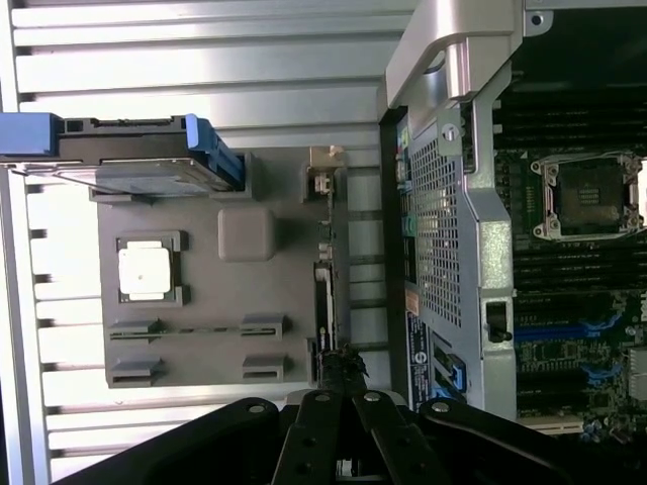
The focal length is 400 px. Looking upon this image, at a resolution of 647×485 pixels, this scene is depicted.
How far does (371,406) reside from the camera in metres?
0.104

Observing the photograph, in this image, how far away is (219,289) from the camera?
34.9cm

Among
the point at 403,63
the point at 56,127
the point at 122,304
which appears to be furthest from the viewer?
the point at 122,304

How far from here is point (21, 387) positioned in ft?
1.157

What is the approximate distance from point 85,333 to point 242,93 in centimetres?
25.6

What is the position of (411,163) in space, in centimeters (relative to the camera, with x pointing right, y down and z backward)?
(6.7, -6.3, -30.0)

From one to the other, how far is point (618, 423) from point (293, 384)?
0.293 meters

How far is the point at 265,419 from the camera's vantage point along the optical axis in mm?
99

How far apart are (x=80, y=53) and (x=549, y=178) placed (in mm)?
424

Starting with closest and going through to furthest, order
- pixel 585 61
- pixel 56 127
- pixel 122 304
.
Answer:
pixel 56 127 → pixel 585 61 → pixel 122 304

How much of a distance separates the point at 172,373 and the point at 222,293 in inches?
3.28

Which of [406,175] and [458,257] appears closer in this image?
[458,257]

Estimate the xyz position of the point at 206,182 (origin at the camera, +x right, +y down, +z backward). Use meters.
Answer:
(-0.077, -0.043, -0.266)

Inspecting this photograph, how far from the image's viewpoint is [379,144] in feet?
1.121

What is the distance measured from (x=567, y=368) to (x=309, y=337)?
229 millimetres

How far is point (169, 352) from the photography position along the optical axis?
1.142 ft

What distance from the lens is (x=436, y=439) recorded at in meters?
0.101

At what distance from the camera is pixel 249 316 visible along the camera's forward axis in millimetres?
351

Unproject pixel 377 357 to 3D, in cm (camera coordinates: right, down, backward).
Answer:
(5.0, 10.0, -36.0)

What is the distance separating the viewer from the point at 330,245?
0.276 meters

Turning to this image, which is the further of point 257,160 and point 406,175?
point 257,160

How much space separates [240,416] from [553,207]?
1.104 feet

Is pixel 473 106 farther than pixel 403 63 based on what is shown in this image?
No
